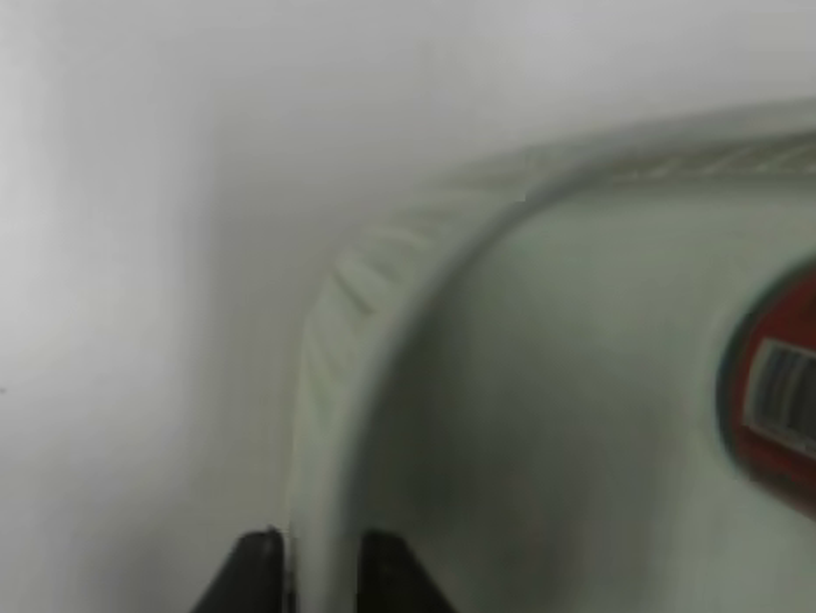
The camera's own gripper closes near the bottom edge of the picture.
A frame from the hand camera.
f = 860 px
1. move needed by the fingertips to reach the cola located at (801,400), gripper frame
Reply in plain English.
Travel 3.4 inches right, 0.5 inches up and 1.7 inches forward.
